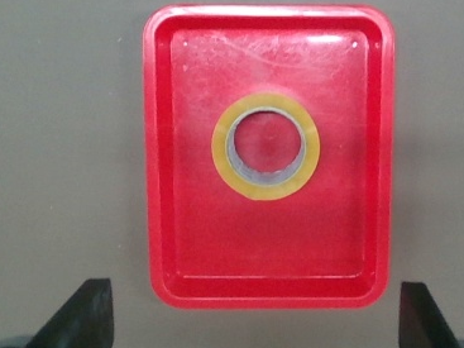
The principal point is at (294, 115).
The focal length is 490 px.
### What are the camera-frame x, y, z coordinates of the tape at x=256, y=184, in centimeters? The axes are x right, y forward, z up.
[-3.9, 50.5, -7.0]

